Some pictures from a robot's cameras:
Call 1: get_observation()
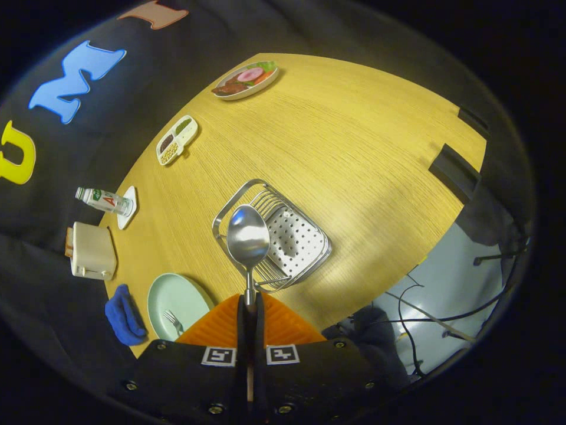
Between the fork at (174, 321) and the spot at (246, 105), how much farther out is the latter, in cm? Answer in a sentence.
From the viewpoint, the spot at (246, 105) is farther than the fork at (174, 321) by approximately 7.8 cm.
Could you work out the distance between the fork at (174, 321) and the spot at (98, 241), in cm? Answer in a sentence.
The Euclidean distance from the fork at (174, 321) to the spot at (98, 241) measures 39.5 cm.
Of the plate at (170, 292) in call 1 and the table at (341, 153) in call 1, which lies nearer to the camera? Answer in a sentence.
When the plate at (170, 292) in call 1 and the table at (341, 153) in call 1 are compared by distance to the camera, the closer is the table.
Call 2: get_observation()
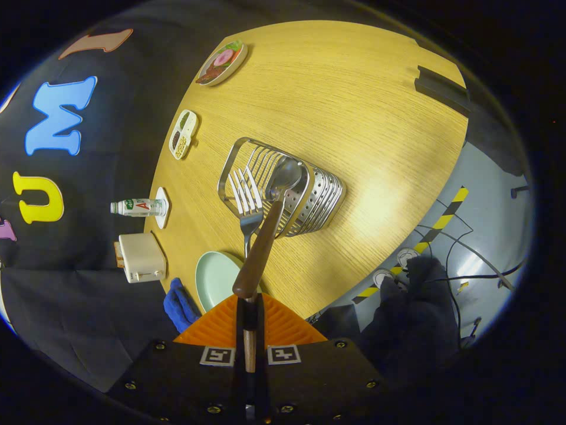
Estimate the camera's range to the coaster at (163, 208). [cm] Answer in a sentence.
In camera coordinates, the coaster at (163, 208) has a depth of 50.1 cm.
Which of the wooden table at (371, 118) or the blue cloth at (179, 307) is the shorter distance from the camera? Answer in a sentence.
Looking at the wooden table at (371, 118) and the blue cloth at (179, 307), the camera sits closer to the wooden table.
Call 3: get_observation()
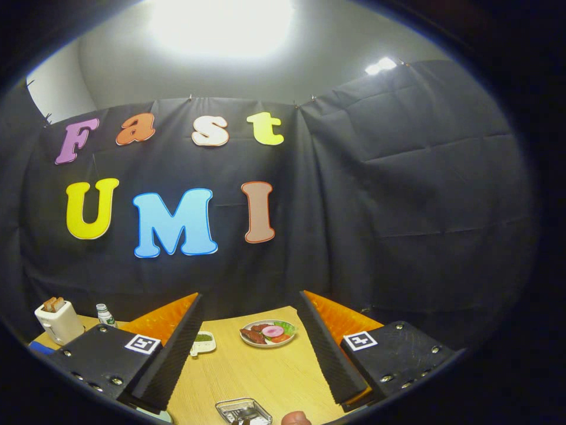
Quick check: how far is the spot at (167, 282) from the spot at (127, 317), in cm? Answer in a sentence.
The segment joining the spot at (167, 282) and the spot at (127, 317) has a length of 27.6 cm.
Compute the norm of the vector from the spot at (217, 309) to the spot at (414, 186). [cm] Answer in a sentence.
The vector from the spot at (217, 309) to the spot at (414, 186) has a length of 93.2 cm.
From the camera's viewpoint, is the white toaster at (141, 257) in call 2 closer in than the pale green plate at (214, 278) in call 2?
Nope.
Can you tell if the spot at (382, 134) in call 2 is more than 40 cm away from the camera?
Nope.
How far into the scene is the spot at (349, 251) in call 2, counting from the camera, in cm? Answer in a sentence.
Along the camera's viewing axis, the spot at (349, 251) in call 2 is 20.3 cm out.
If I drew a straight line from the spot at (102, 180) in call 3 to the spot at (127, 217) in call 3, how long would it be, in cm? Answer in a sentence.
The actual distance between the spot at (102, 180) in call 3 and the spot at (127, 217) in call 3 is close to 20.9 cm.
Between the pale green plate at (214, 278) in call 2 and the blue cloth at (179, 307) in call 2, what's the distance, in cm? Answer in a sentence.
A string stretched from the pale green plate at (214, 278) in call 2 to the blue cloth at (179, 307) in call 2 would measure 19.0 cm.
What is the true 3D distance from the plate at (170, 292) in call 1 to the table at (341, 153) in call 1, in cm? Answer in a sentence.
distance from the plate at (170, 292) in call 1 to the table at (341, 153) in call 1 is roughly 38.6 cm
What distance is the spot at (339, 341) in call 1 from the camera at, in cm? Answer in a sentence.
The z-distance from the camera to the spot at (339, 341) in call 1 is 6.4 cm.
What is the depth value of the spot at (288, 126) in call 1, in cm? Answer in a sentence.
In camera coordinates, the spot at (288, 126) in call 1 has a depth of 28.8 cm.
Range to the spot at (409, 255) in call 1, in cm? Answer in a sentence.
From the lens, the spot at (409, 255) in call 1 is about 18.1 cm away.
